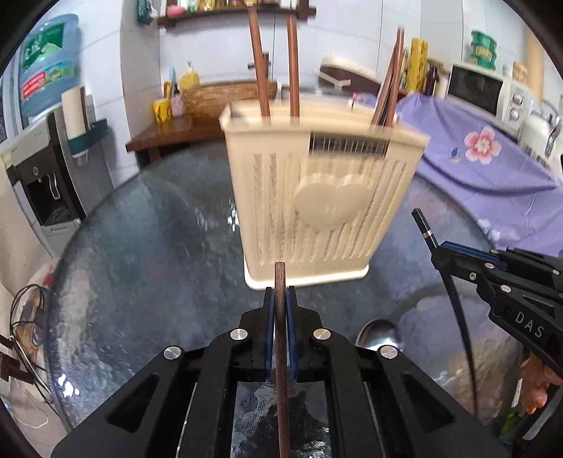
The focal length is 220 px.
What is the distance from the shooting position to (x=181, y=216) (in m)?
0.293

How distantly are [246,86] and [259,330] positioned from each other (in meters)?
0.754

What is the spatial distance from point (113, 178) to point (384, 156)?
104.3 centimetres

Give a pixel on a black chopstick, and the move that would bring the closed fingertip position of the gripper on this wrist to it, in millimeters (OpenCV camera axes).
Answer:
(424, 229), offset (111, -40, 11)

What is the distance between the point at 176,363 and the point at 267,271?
139mm

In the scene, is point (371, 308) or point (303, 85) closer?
point (371, 308)

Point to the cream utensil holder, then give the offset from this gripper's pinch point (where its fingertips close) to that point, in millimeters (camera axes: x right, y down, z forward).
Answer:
(324, 197), offset (29, -61, 11)

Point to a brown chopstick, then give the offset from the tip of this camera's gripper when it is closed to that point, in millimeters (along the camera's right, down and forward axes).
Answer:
(280,316), offset (0, 8, -21)

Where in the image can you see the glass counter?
(147, 253)

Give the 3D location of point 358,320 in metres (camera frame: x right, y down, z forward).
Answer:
(0.075, 0.081, 0.190)

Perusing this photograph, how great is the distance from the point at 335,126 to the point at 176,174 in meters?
0.378

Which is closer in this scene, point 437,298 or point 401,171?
point 401,171

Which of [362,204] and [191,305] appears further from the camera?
[191,305]

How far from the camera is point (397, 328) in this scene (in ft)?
0.523

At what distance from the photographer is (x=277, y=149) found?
0.114 metres

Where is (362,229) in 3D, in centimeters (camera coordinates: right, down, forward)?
(6.8, -0.6, 17.2)

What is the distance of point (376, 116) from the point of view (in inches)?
6.28

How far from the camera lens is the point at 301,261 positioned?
19.2cm

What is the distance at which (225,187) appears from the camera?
1.156 feet

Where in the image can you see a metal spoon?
(378, 333)

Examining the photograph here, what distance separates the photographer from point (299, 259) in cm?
19.0

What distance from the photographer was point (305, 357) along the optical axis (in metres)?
0.069
